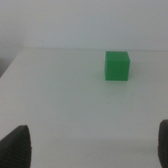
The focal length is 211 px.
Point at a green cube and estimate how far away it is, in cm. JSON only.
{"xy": [117, 65], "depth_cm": 47.4}
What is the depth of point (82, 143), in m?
0.33
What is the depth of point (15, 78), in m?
0.50
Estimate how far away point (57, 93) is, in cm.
44.4
